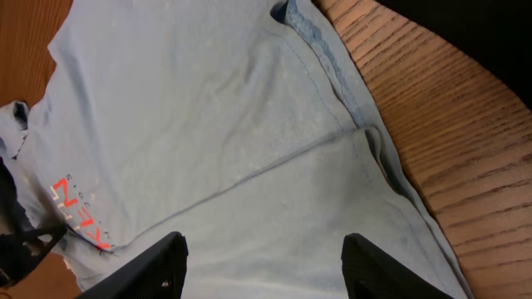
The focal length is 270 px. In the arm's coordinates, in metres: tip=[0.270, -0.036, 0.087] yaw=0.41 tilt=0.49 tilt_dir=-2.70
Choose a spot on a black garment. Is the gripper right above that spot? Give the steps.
Black garment: pixel (485, 26)
Going straight down, the gripper lands at: (335, 146)
Error right in the image ≈ 0.057 m
Error up in the image ≈ 0.071 m
Image right, in the arm's axes = (cos(yaw), sin(yaw)) = (cos(0.41), sin(0.41)) = (0.917, 0.399)
Image up, in the arm's axes = (-sin(yaw), cos(yaw)) = (-0.399, 0.917)
Move = error right * image right + error up * image up = 0.057 * (0.917, 0.399) + 0.071 * (-0.399, 0.917) = (0.024, 0.088) m
New position = tip + move = (0.270, -0.036) + (0.024, 0.088) = (0.294, 0.052) m
Distance to move = sqrt(0.024^2 + 0.088^2) = 0.091 m
Lined up (within 0.02 m)? 0.091 >= 0.02, so no
